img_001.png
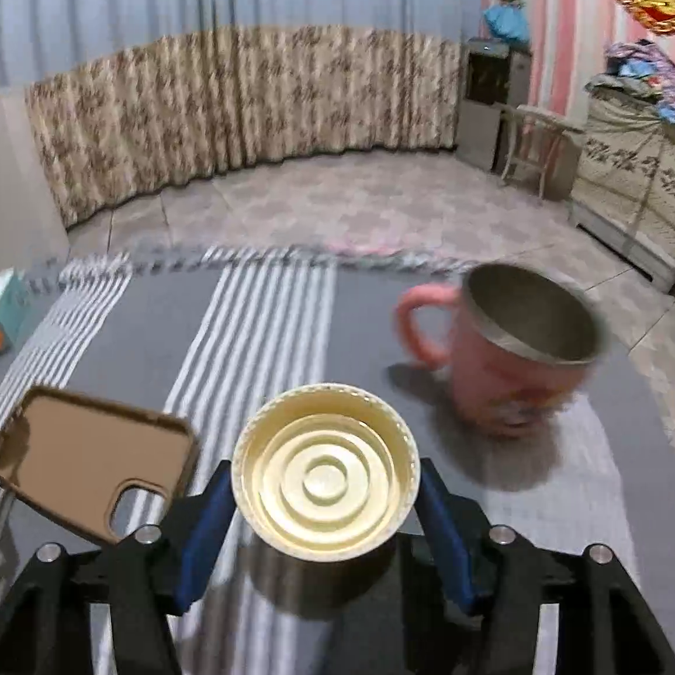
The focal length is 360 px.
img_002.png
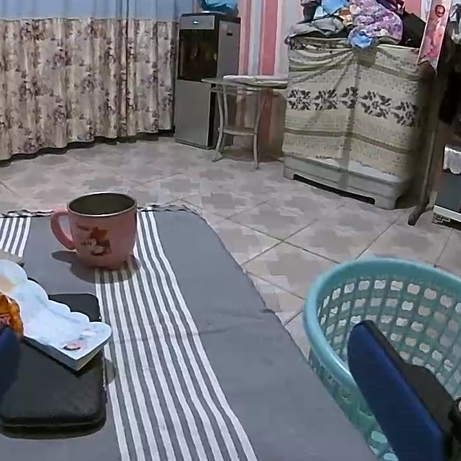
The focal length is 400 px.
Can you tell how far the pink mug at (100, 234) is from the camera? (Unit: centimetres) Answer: 41.2 centimeters
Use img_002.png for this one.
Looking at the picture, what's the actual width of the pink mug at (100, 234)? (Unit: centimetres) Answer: 7.2 centimeters
